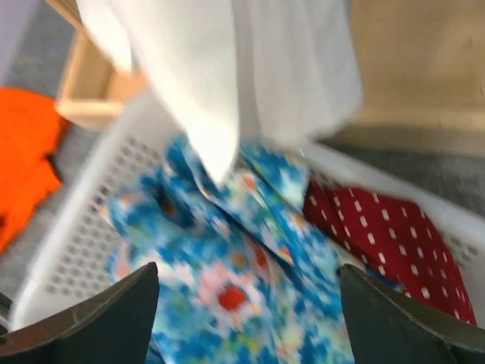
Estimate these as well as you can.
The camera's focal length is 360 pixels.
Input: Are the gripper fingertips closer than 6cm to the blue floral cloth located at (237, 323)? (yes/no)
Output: No
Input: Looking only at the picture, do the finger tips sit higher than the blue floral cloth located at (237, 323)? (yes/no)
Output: Yes
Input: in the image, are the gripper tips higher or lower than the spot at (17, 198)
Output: Lower
